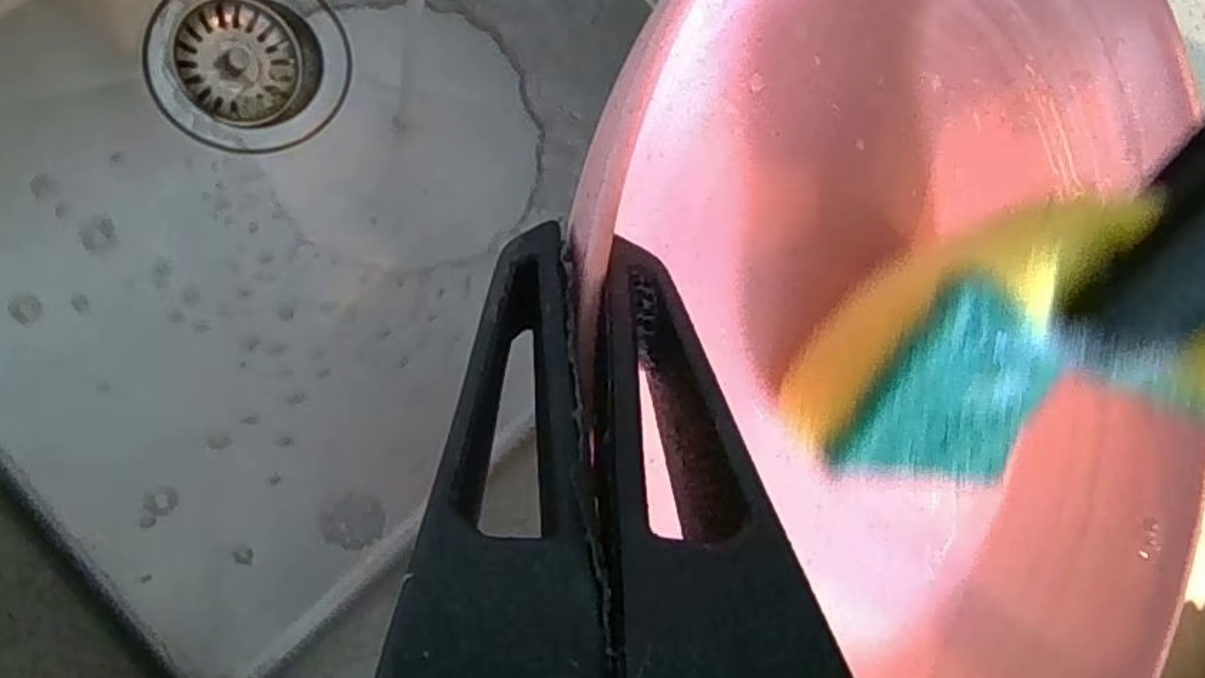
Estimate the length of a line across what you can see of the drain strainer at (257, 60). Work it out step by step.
Physical size ≈ 11.5 cm
Edges: (145, 60), (348, 60)
Size in pixels = 348 - 145 = 203 px
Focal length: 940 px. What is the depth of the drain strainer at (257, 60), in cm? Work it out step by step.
Depth = focal length · physical size / size in pixels = 940 · 11.5 / 203 = 53.3 cm
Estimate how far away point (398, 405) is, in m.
0.51
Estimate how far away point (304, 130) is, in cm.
54.4
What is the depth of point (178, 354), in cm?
49.6
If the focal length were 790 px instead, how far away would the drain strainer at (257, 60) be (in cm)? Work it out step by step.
Depth = focal length · physical size / size in pixels = 790 · 11.5 / 203 = 44.8 cm
